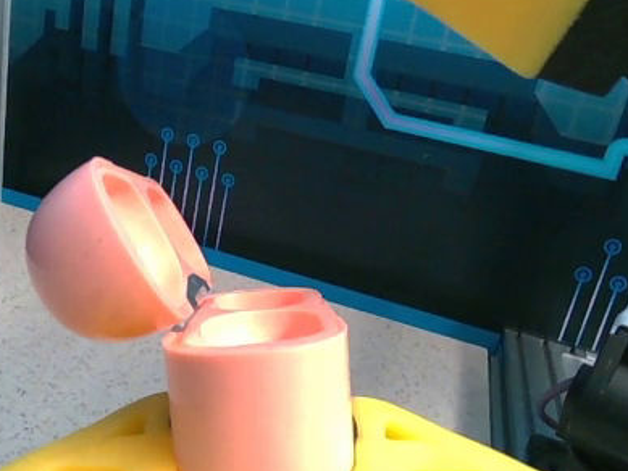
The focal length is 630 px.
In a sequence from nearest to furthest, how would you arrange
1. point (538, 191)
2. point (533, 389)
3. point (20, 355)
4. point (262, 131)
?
point (20, 355) → point (533, 389) → point (538, 191) → point (262, 131)

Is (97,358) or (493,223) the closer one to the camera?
(97,358)

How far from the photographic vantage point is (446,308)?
769 millimetres

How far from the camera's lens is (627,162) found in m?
0.677

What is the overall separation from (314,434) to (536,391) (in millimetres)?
624

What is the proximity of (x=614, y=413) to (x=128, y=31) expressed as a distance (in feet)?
2.167

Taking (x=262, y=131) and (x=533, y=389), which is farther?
(x=262, y=131)

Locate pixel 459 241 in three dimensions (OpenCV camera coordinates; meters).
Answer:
(0.166, 0.006, 0.742)

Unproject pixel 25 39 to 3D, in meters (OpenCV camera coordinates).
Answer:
(-0.387, -0.262, 0.798)

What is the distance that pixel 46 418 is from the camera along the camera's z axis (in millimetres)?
451

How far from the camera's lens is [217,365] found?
63 millimetres

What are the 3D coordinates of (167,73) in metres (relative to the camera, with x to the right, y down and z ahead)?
(-0.184, -0.203, 0.767)

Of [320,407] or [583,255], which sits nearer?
[320,407]

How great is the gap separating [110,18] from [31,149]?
8.84 inches

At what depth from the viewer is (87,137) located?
0.821 metres

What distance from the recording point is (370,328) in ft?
2.267

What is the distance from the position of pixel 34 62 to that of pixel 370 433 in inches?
33.86

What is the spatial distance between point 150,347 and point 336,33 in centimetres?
39.8

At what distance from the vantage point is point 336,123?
2.412ft

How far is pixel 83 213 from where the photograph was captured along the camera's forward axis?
0.207ft

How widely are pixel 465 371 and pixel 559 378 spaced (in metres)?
0.101

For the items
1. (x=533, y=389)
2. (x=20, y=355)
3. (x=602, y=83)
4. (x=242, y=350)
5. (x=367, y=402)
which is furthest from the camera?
(x=533, y=389)

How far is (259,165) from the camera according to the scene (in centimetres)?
77.4
